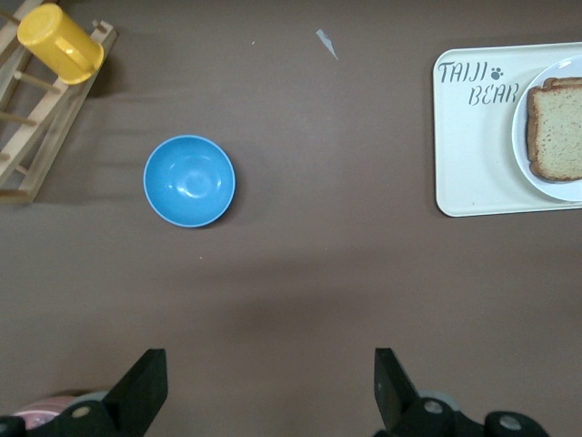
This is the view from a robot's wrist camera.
The distance from the camera to the bread @ x=556, y=128 comes out to 53 cm.
From the lens, the spot at pixel x=290, y=203 is about 57 cm away.
The spot at pixel x=490, y=252 sits 59 cm from the camera.
Measured point to point, the bread @ x=556, y=128 and the spot at pixel x=421, y=158 are 20 cm apart.
Along the camera's viewing axis, the spot at pixel x=421, y=158 is 57 cm out.
The straight-line distance between the spot at pixel x=222, y=234 and the spot at pixel x=290, y=203 is 12 cm.
The spot at pixel x=222, y=234 appears at a camera distance of 58 cm.
The camera is separated from the spot at pixel x=269, y=112 by 56 cm.
